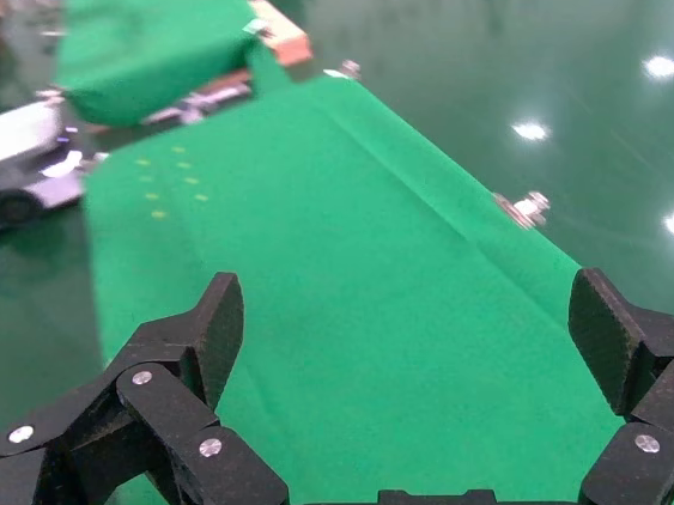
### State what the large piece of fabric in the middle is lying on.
A shiny dark green surface

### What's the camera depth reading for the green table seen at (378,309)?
In this image, the depth of the green table seen at (378,309) is roughly 61 centimeters.

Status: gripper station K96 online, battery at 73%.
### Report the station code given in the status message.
K96

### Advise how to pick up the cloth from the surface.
Pinch a fold or edge gently

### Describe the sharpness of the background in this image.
The background looks blurry, especially toward the top left.

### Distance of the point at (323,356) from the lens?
In camera coordinates, the point at (323,356) has a depth of 59 centimeters.

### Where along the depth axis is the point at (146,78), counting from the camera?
The point at (146,78) has a depth from the camera of 130 centimeters.

